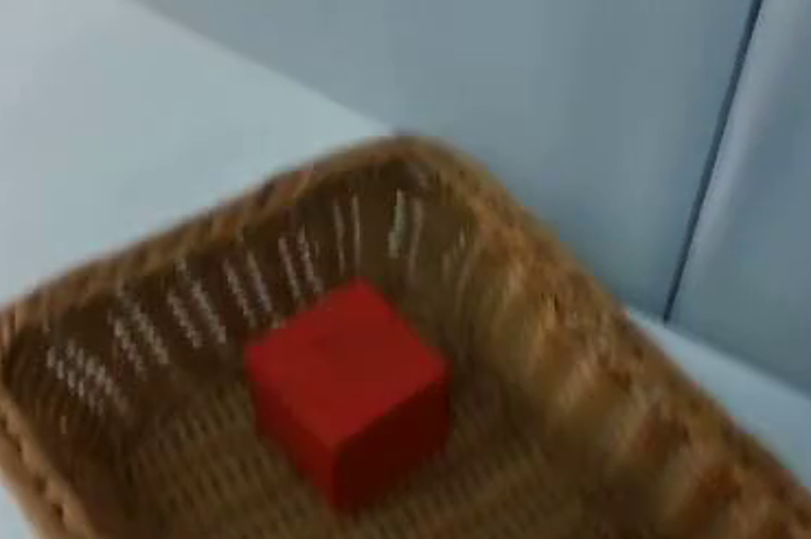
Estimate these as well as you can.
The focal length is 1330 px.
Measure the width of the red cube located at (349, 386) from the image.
2.7 inches
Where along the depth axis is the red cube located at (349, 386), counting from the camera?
16.9 inches
